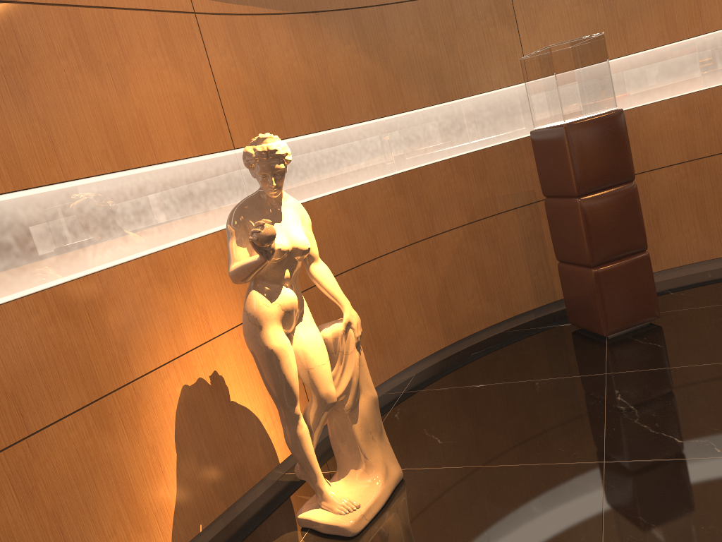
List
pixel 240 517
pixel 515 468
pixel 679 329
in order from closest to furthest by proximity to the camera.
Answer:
pixel 515 468, pixel 240 517, pixel 679 329

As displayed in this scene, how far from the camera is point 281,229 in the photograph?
2.77m

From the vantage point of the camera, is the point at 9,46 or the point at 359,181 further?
the point at 359,181

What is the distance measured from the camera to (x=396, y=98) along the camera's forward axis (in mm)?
4437

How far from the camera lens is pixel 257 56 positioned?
12.2ft

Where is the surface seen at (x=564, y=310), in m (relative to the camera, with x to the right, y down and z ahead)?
(1.68, 0.32, 5.16)

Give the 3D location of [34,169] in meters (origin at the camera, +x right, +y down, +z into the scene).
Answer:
(-1.33, -0.42, 2.56)

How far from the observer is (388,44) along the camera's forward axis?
14.4 ft

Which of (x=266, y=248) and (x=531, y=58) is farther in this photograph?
(x=531, y=58)

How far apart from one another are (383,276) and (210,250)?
4.78 ft

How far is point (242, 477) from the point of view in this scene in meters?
3.28

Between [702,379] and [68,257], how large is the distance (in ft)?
10.7

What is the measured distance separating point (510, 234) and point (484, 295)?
52 centimetres

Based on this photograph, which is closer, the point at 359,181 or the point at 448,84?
the point at 359,181

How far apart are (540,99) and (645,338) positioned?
68.9 inches

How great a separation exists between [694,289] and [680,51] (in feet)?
6.02

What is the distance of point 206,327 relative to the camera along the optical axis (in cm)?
320

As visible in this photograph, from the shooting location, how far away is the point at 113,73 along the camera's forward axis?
9.55 ft

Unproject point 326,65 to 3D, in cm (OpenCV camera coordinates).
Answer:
(-23, -135, 410)

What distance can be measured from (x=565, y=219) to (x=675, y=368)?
1.22m

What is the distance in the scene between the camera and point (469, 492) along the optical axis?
295cm

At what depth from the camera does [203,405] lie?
313 centimetres

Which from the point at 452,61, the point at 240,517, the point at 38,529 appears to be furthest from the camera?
the point at 452,61
